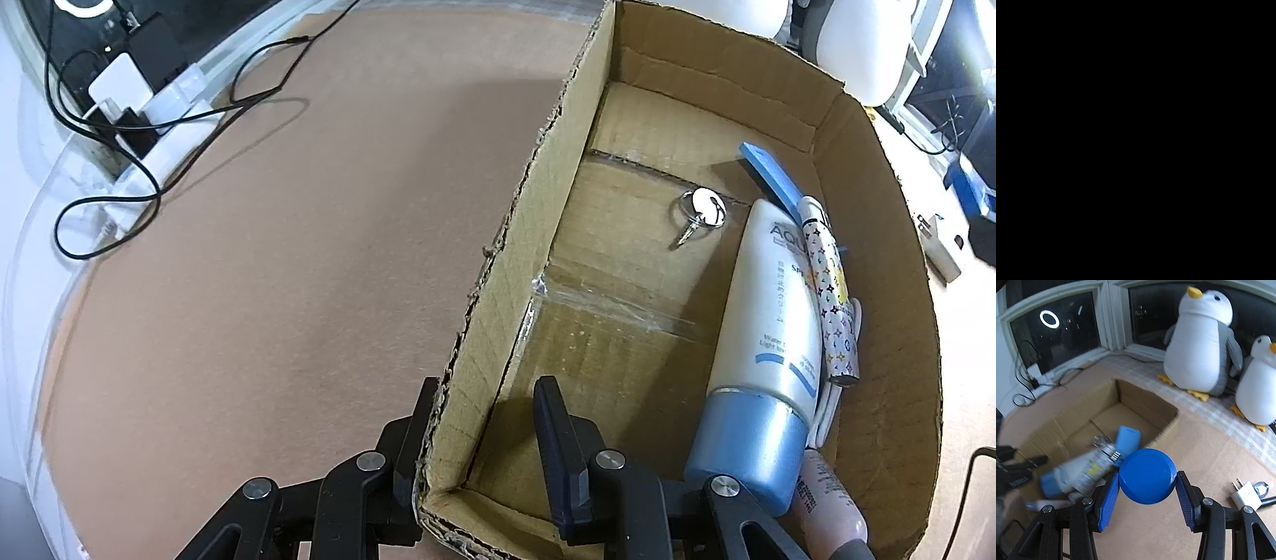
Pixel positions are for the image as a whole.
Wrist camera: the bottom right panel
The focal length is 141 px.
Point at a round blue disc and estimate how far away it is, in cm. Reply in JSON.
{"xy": [1146, 475], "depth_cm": 11.2}
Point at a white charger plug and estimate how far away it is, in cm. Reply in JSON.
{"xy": [1246, 492], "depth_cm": 16.1}
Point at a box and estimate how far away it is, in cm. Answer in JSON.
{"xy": [1146, 402], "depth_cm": 25.2}
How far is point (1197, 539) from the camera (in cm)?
15.0
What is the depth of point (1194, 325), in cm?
21.0
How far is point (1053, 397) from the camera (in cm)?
36.4
